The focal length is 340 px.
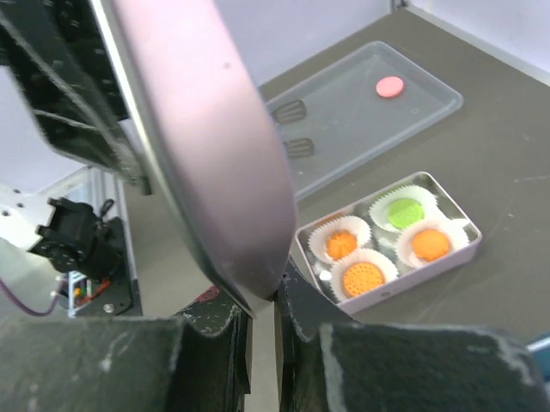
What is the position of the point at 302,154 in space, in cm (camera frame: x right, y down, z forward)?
(4.8, -9.3, 57.9)

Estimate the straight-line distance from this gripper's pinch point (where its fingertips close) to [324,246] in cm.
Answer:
31.9

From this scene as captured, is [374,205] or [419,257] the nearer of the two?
[419,257]

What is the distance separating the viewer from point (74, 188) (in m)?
0.735

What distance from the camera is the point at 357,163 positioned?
1.737 feet

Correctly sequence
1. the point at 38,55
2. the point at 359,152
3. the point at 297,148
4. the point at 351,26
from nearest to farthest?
the point at 38,55, the point at 359,152, the point at 297,148, the point at 351,26

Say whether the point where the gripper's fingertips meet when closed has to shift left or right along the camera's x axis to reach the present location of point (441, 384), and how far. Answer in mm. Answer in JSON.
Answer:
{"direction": "right", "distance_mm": 18}

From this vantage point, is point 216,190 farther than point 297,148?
No

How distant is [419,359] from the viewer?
0.031m

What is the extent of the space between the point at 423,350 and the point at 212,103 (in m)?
0.059

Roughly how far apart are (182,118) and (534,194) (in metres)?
0.492

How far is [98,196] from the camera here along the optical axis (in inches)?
27.27

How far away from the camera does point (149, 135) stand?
2.62 inches

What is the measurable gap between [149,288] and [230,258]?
1.641ft

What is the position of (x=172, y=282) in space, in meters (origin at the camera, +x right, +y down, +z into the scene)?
(-0.160, 0.115, 0.523)

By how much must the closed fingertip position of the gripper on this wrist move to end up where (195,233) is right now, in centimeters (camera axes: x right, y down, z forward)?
(-1.4, -1.5, -7.6)

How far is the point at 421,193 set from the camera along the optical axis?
1.455 feet

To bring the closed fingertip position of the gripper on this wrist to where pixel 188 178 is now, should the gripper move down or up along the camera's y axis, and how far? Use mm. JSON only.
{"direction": "up", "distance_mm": 27}

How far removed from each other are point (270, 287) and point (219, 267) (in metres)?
0.021

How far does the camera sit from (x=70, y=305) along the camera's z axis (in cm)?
55.8

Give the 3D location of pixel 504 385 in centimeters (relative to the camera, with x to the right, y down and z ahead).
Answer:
(2.1, 1.6, 3.0)

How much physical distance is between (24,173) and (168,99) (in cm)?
84.1

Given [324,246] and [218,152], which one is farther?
[324,246]

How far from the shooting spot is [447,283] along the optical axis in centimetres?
39.7

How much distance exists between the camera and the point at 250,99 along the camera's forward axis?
74 mm

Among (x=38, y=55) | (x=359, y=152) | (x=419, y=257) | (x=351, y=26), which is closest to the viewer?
(x=38, y=55)

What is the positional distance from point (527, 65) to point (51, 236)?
75.5cm
